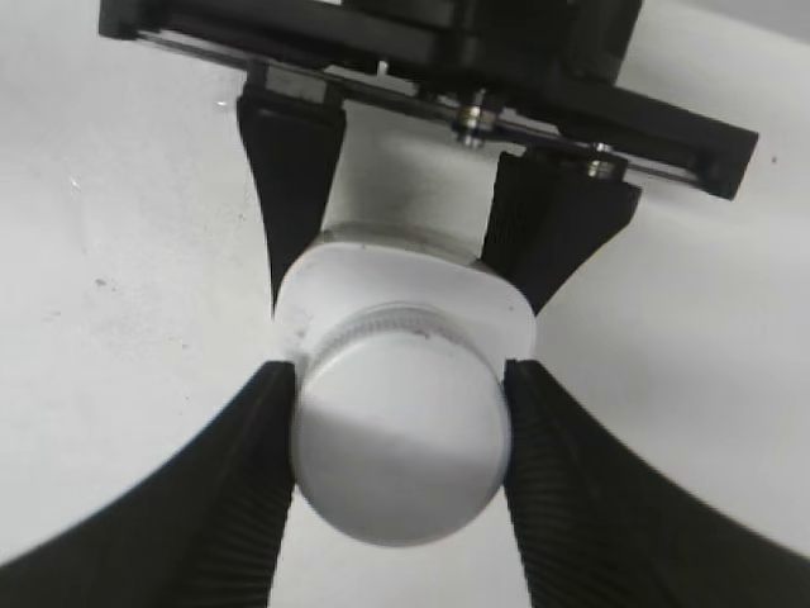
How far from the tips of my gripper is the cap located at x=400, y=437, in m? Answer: 0.02 metres
